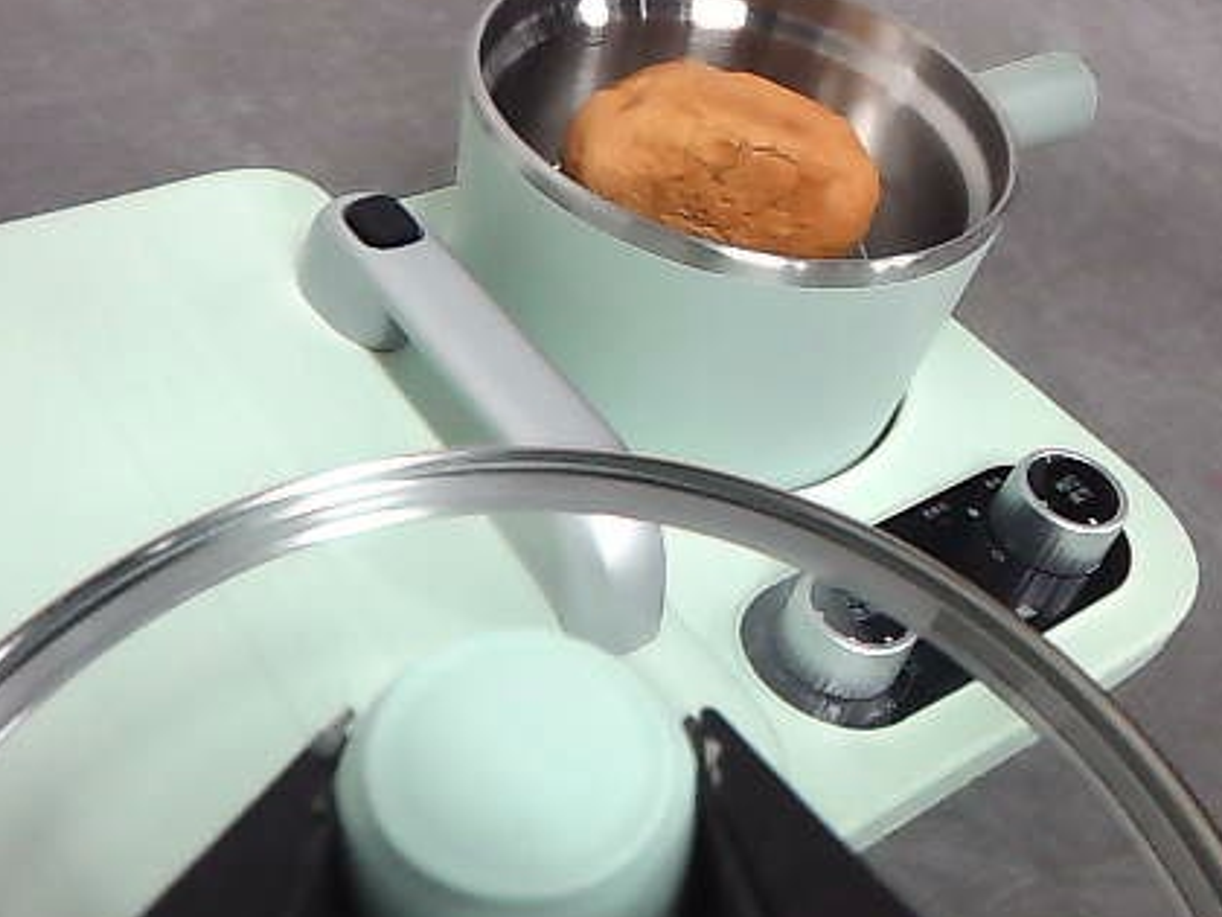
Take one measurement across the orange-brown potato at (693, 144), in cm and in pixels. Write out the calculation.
True size ≈ 8.8 cm
Endpoints: (579, 109), (876, 202)
Size in pixels = sqrt((876 - 579)^2 + (202 - 109)^2) = 311 px
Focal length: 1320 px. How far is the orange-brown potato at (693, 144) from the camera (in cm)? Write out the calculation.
Depth = focal length * true size / size in pixels = 1320 * 8.8 / 311 = 37.4 cm
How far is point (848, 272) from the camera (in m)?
0.325
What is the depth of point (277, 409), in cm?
33.9
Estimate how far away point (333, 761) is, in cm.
11.0
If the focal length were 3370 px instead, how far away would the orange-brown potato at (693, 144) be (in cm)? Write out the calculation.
Depth = focal length * true size / size in pixels = 3370 * 8.8 / 311 = 95.4 cm
